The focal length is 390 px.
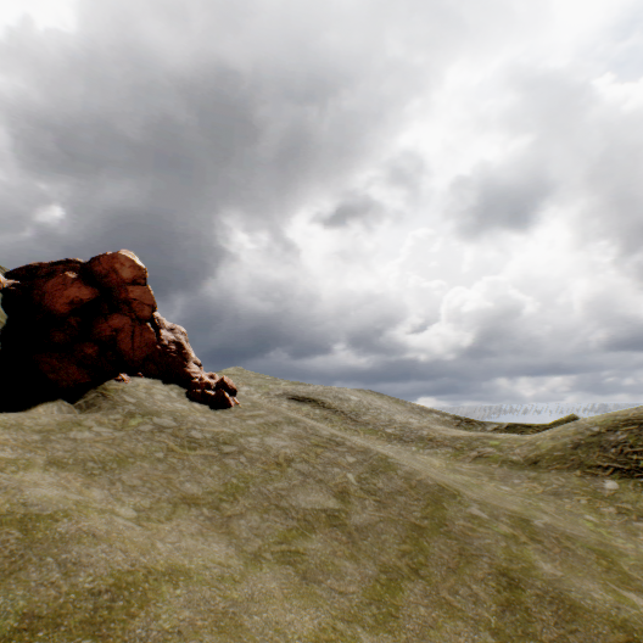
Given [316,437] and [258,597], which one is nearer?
[258,597]

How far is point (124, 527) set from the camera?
10.2 metres

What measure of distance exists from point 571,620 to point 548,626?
952 millimetres

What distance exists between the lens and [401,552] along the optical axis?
13924 millimetres

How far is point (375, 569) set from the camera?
12.8m

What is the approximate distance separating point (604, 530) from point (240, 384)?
4145 cm

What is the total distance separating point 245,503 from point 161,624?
682cm

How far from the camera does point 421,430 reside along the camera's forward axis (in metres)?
39.8

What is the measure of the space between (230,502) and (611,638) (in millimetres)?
12183

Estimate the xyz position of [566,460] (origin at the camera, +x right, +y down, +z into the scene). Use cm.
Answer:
(1851, 1061, 3051)

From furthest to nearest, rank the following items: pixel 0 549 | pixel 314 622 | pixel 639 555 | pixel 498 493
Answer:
pixel 498 493 > pixel 639 555 > pixel 314 622 > pixel 0 549

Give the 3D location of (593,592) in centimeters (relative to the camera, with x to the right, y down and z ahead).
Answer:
(920, 922, 1382)

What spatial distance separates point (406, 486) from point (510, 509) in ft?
17.5

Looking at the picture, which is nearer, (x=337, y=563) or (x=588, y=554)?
(x=337, y=563)

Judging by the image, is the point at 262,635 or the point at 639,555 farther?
the point at 639,555

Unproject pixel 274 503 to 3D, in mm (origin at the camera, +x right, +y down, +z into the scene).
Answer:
(-1820, 6910, 14886)

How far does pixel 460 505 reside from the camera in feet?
58.8

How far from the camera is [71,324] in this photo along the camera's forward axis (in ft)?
73.1

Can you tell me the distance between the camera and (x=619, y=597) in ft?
45.8

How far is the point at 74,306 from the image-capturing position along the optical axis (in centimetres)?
2258

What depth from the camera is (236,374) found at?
77.6 m

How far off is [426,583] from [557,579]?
17.0 feet

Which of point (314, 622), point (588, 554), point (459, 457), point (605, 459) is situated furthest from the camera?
point (459, 457)
